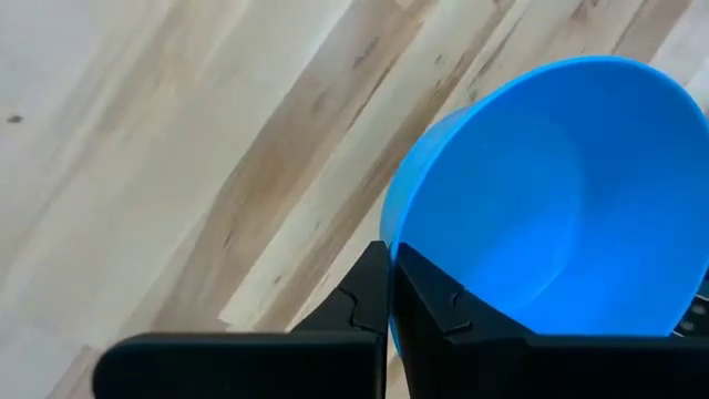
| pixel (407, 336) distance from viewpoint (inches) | 3.2 |
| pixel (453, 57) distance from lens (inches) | 9.8 |
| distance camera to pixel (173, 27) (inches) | 7.7 |
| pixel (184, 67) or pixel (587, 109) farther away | pixel (184, 67) |
